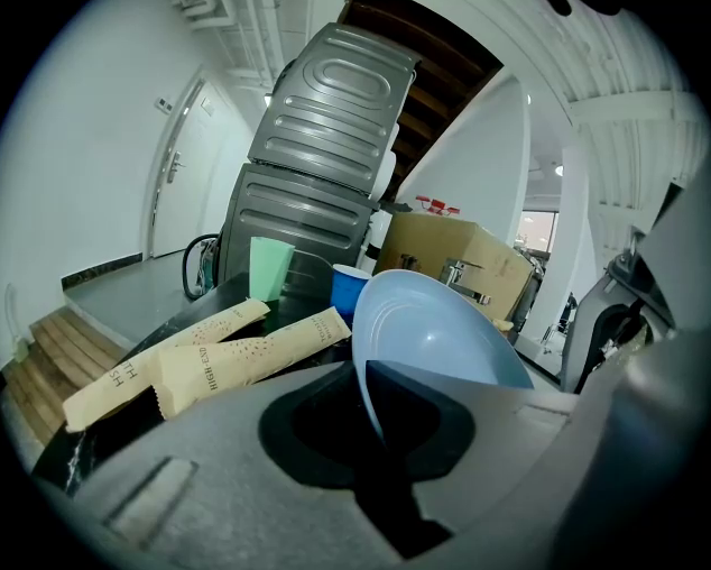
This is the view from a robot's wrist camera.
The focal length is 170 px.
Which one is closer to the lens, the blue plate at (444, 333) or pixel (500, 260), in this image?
blue plate at (444, 333)
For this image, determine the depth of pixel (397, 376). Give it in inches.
3.4
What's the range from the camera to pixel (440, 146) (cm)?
133.0
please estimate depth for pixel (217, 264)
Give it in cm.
55.5
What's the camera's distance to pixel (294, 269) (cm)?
59.8
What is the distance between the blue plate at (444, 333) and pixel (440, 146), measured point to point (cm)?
202.2
